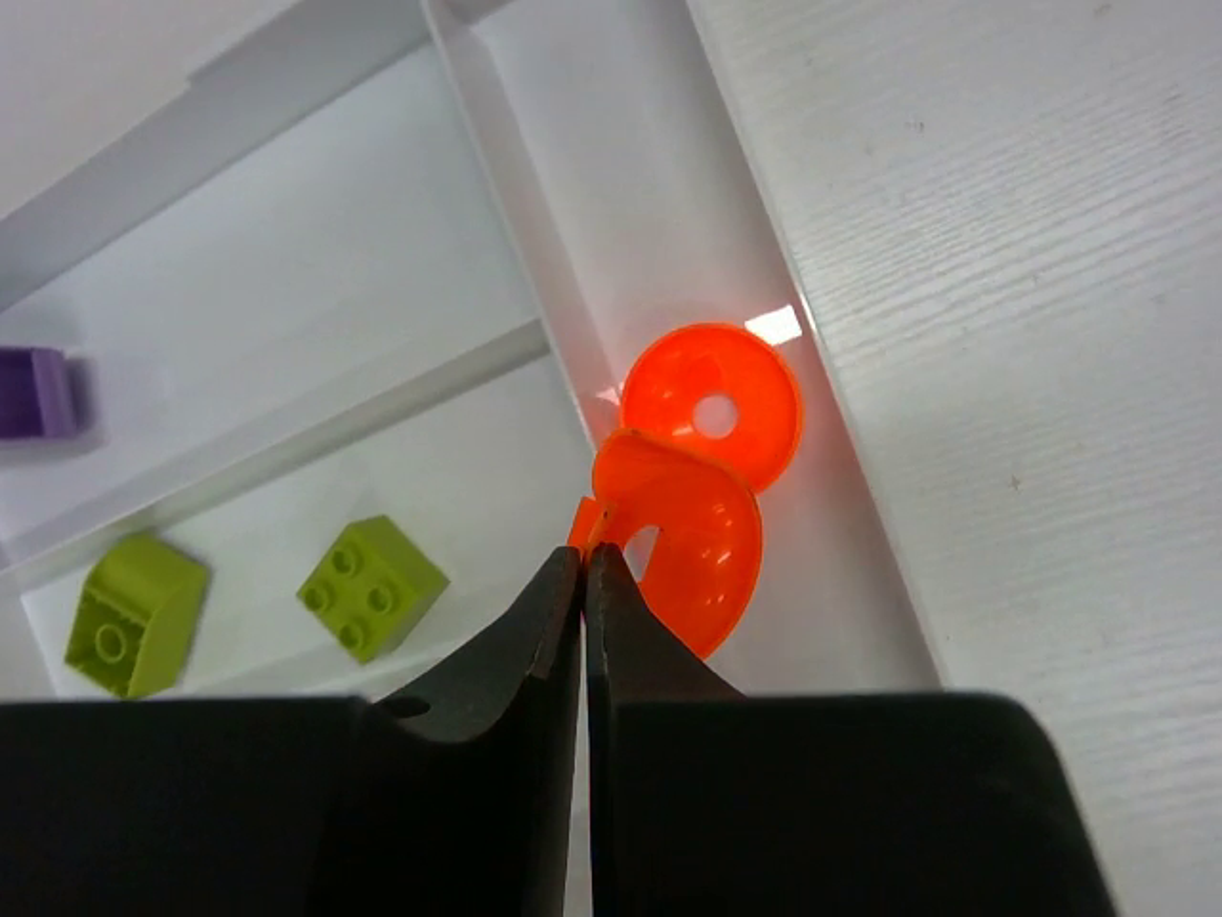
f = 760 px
Which of the purple brick at (35, 392) or the lime green brick at (371, 591) would a right-to-left scan of the image pass over first? Answer: The lime green brick
If the lime green brick at (371, 591) were shoved to the left across the picture, would it head toward the middle or the edge? Answer: The edge
